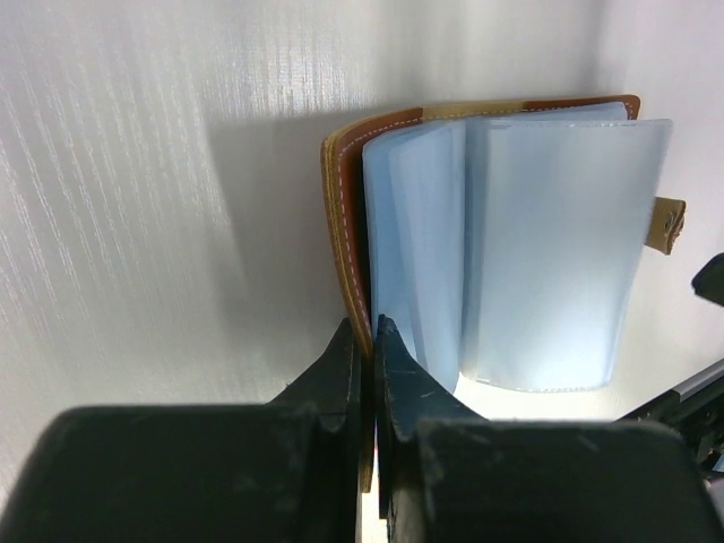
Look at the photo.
### Find out if the card holder near [498, 250] is farther than 7.5 centimetres from the camera
Yes

### The surface at [407, 282] — depth? (in centimetres) Round it. Number only.
12

### Can you tell how far the surface at [152, 230] is from the camera? (in centimetres) Round it. Number only.
11

